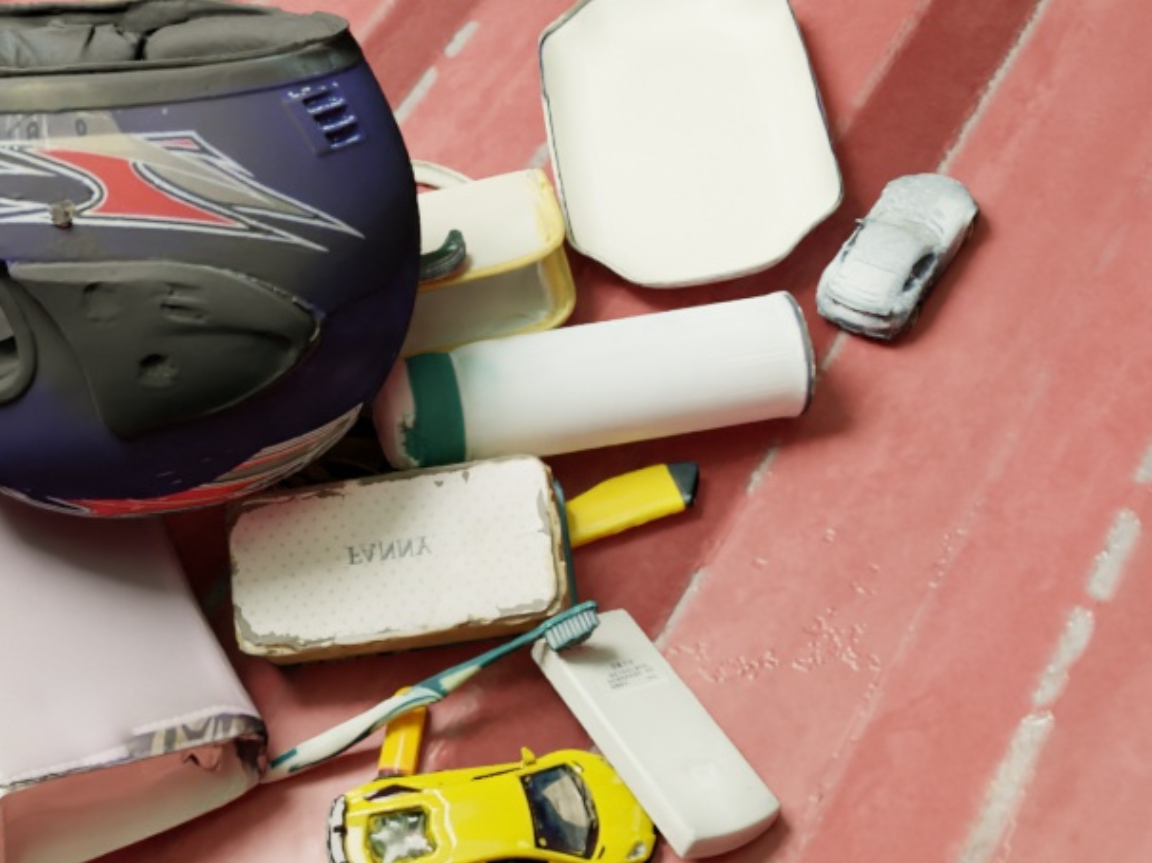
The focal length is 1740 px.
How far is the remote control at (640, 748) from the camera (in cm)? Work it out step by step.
Edges: (586, 639), (741, 847)
Real size across the line of sight ~ 12.3 cm
Size in pixels = sqrt((741 - 586)**2 + (847 - 639)**2) = 259 px
Distance from the camera = focal length * real size / size in pixels = 1740 * 12.3 / 259 = 82.6 cm
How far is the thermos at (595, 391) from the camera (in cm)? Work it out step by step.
Edges: (375, 421), (813, 352)
Real size across the line of sight ~ 23.2 cm
Size in pixels = sqrt((813 - 375)**2 + (421 - 352)**2) = 443 px
Distance from the camera = focal length * real size / size in pixels = 1740 * 23.2 / 443 = 91.1 cm
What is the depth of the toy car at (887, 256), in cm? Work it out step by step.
Edges: (946, 176), (844, 330)
Real size across the line of sight ~ 10.3 cm
Size in pixels = sqrt((946 - 844)**2 + (330 - 176)**2) = 185 px
Distance from the camera = focal length * real size / size in pixels = 1740 * 10.3 / 185 = 96.9 cm
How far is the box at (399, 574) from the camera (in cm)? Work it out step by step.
Edges: (230, 587), (568, 543)
Real size across the line of sight ~ 17.2 cm
Size in pixels = sqrt((568 - 230)**2 + (587 - 543)**2) = 341 px
Distance from the camera = focal length * real size / size in pixels = 1740 * 17.2 / 341 = 87.8 cm
